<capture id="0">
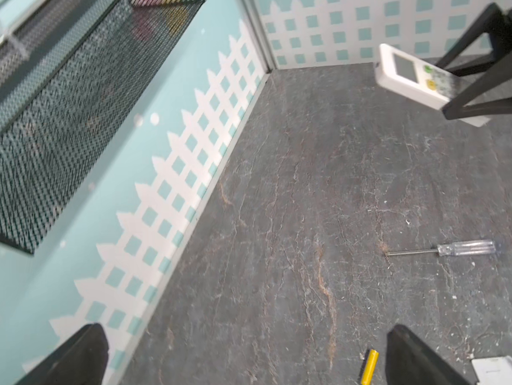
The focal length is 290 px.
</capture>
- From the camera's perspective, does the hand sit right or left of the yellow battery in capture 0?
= left
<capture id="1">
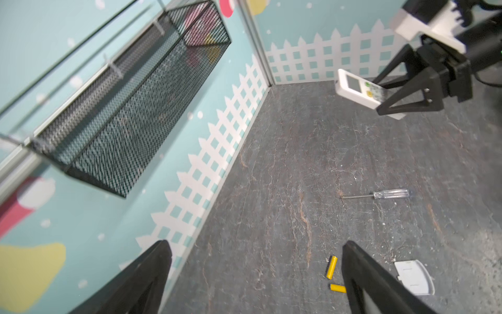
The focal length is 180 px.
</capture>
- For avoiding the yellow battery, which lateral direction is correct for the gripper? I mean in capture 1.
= left
